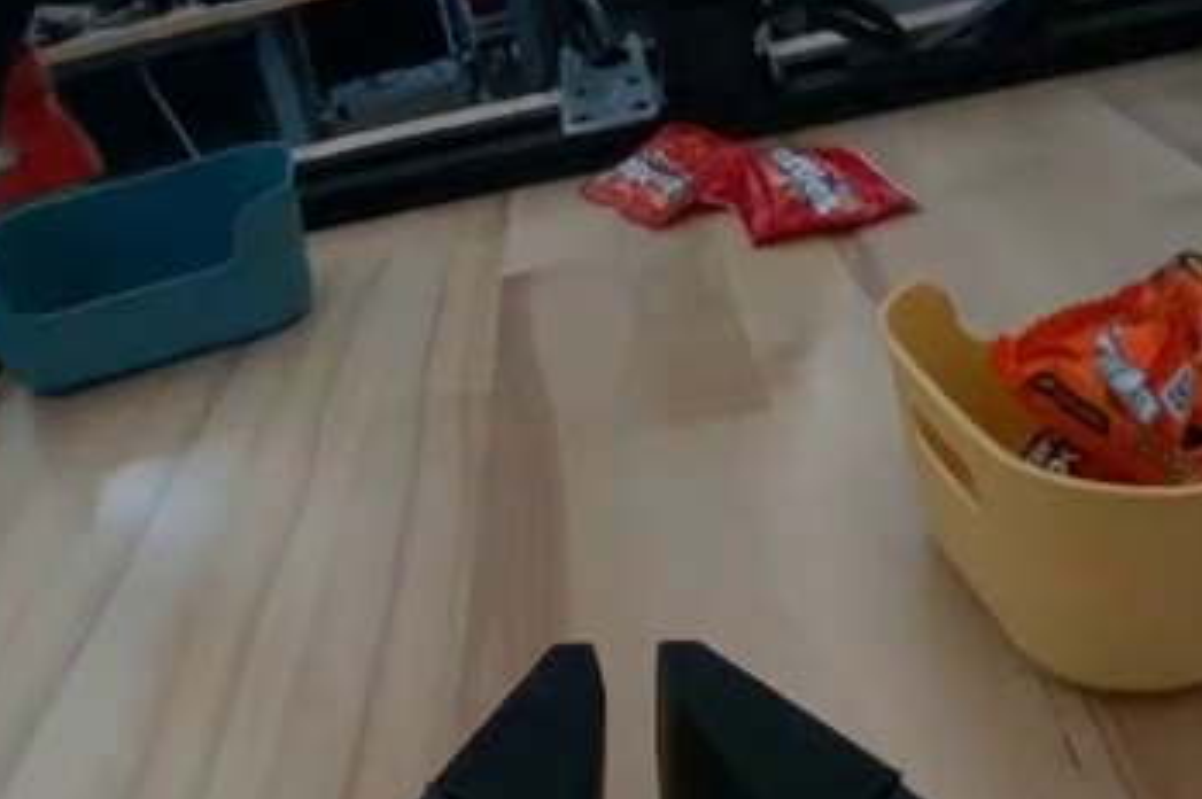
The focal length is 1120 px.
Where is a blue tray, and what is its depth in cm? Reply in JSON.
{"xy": [194, 284], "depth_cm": 46.9}
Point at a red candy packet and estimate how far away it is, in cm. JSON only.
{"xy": [659, 180], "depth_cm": 51.4}
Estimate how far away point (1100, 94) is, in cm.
50.9
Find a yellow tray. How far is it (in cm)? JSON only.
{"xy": [1158, 590], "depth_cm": 20.2}
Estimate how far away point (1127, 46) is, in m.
0.53
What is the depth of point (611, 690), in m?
0.26
